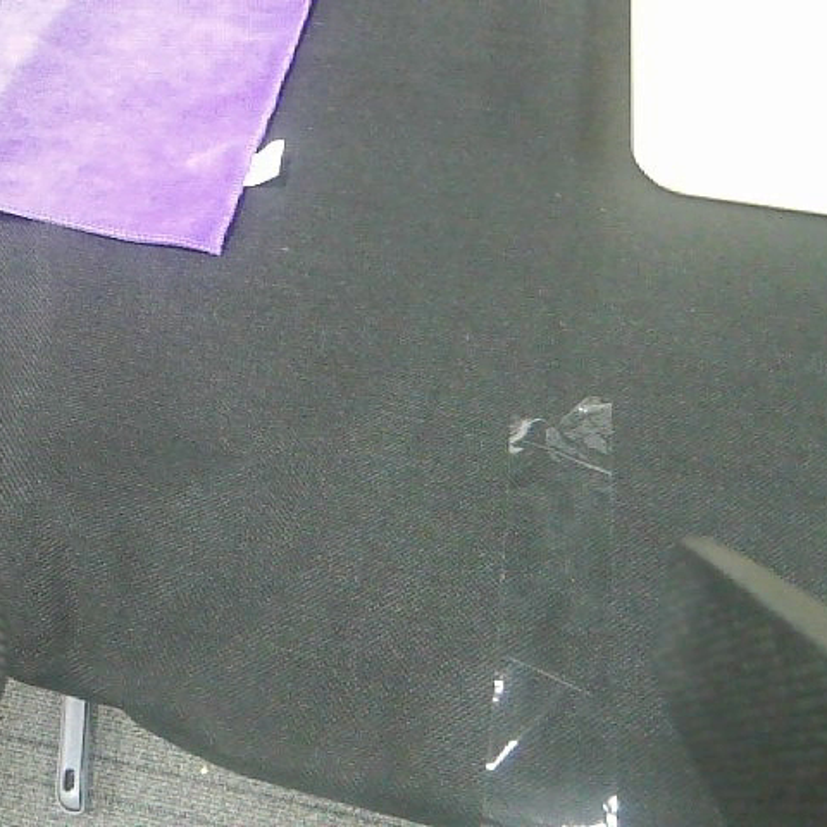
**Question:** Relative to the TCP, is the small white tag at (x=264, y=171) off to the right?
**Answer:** no

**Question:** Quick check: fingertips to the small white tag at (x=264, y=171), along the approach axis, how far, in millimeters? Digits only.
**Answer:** 371

